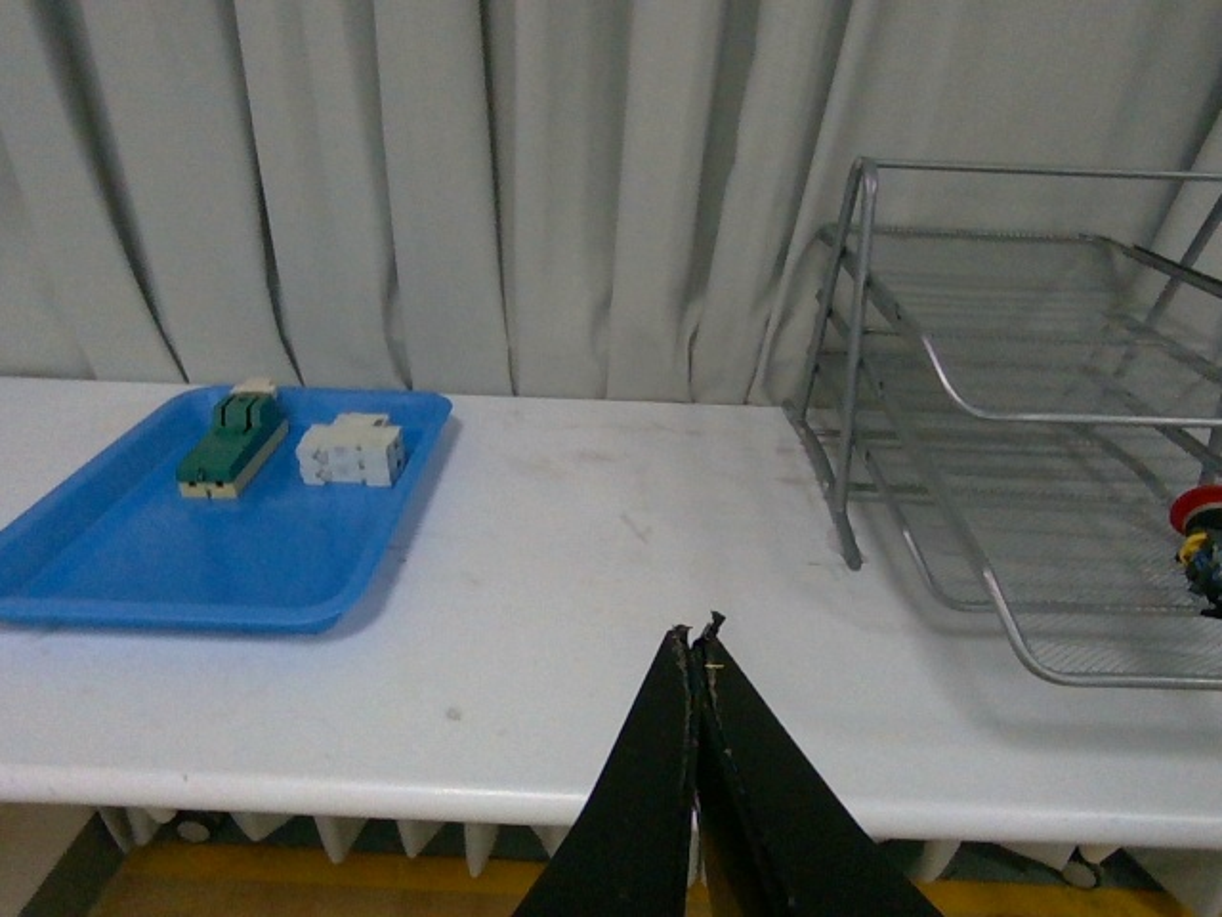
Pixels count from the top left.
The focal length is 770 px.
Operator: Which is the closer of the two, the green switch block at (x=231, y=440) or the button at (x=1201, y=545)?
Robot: the button
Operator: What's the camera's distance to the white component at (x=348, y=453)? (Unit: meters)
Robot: 0.620 m
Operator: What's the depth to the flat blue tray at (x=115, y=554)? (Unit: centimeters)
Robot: 54.4 cm
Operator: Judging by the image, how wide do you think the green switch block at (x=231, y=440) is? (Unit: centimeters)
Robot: 5.1 cm
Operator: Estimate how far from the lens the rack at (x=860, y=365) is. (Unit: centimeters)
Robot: 58.3 cm
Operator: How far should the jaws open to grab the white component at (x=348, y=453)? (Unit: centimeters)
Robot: 8.5 cm
